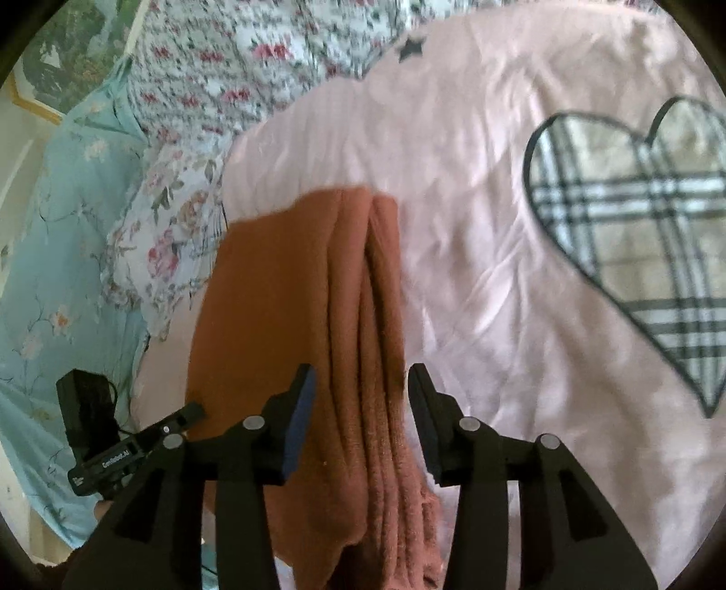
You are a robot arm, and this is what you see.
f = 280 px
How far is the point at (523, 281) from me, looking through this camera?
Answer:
13.5cm
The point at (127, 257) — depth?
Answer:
42.8cm
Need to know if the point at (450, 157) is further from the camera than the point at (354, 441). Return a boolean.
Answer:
True
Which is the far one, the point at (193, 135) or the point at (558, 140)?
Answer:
The point at (193, 135)
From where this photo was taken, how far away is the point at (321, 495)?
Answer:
11.0cm
